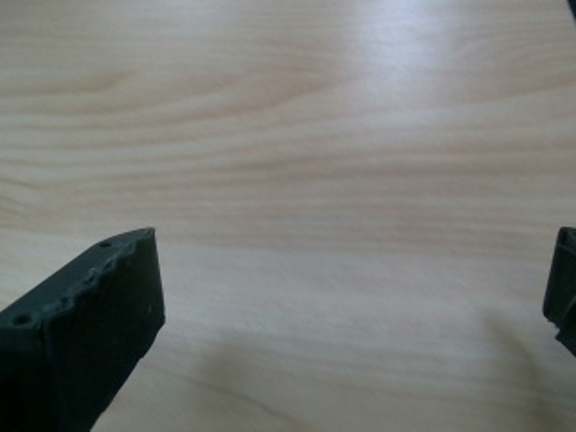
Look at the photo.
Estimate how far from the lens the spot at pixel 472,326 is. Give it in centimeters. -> 10.3 centimeters
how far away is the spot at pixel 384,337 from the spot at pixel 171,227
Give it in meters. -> 0.078 meters
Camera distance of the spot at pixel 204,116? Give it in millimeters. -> 164 millimeters
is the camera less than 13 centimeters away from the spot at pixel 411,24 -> no
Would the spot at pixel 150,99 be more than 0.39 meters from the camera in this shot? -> no
